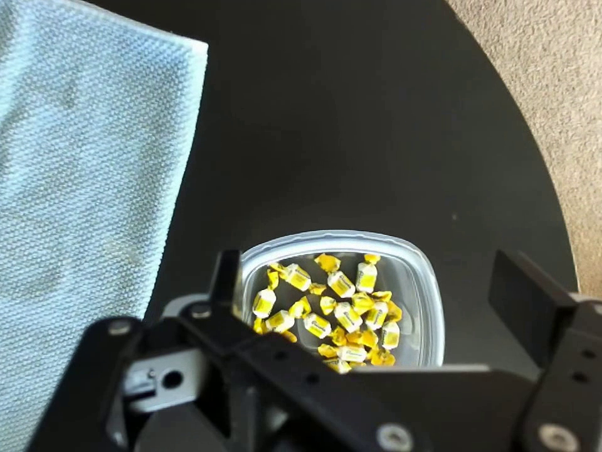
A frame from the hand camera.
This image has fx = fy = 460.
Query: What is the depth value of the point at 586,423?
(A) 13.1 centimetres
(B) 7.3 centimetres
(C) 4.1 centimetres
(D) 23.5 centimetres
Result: B
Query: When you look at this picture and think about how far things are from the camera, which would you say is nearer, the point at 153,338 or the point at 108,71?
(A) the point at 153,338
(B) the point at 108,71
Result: A
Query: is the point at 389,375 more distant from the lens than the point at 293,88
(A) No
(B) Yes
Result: A
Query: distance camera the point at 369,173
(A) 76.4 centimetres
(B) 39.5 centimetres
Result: B
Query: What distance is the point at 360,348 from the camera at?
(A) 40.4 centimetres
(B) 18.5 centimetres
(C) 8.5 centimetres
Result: A
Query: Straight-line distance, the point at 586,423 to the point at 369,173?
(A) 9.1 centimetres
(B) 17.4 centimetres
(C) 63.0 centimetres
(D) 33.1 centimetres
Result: D
